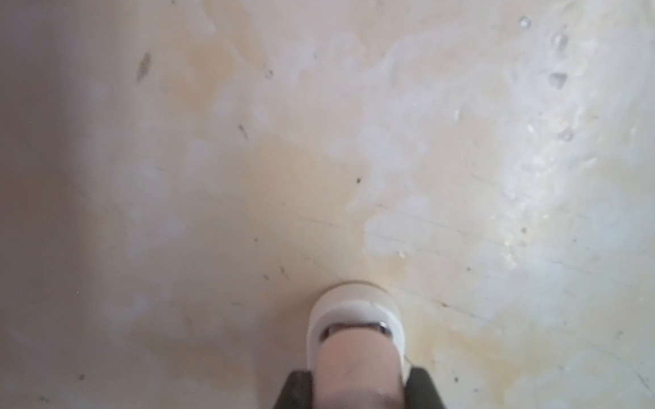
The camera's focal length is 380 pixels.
Along the camera's viewing axis, the surface at (146, 44) is 8.7 cm out.
Along the camera's viewing axis, the surface at (527, 61) is 8.4 cm out.
Along the camera's viewing axis, the surface at (225, 294) is 11.4 cm out.
Along the camera's viewing axis, the surface at (250, 263) is 10.9 cm out.
Along the camera's viewing axis, the surface at (271, 234) is 10.5 cm out.
Along the camera's viewing axis, the surface at (330, 237) is 10.5 cm out.
The surface at (109, 226) lies at roughly 10.6 cm from the camera.
